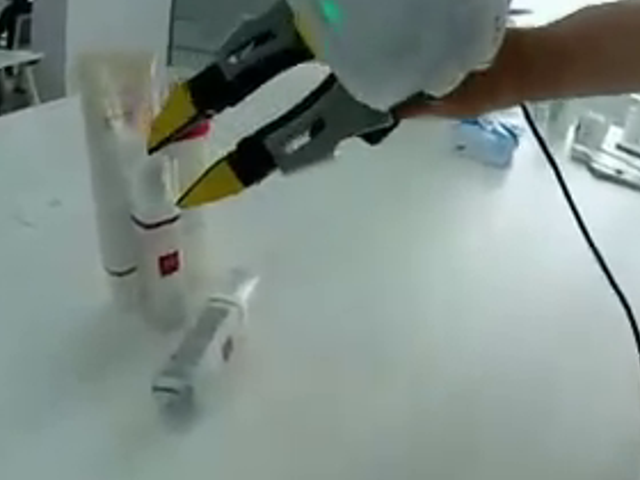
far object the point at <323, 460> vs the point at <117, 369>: the point at <117, 369>
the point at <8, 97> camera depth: 275.0 centimetres
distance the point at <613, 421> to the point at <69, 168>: 67.1 centimetres
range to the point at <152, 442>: 24.2 centimetres
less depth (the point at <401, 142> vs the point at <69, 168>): the point at <69, 168>
